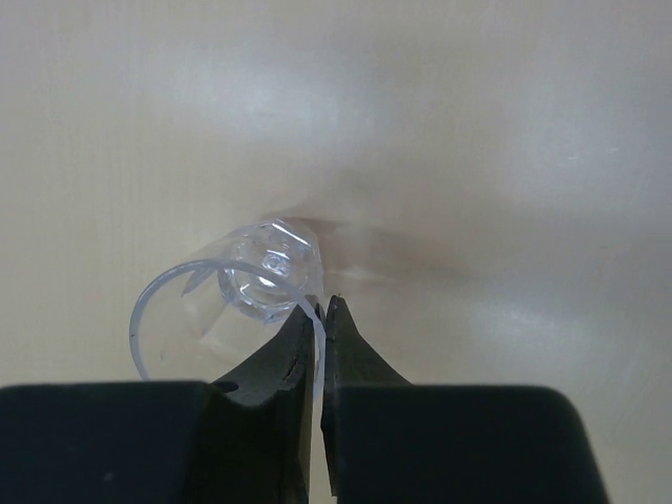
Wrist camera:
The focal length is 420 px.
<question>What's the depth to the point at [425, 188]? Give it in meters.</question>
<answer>0.176 m</answer>
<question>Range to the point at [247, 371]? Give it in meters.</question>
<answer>0.083 m</answer>
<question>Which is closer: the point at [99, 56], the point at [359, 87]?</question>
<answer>the point at [359, 87]</answer>
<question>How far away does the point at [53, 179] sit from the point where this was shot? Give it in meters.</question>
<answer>0.229 m</answer>
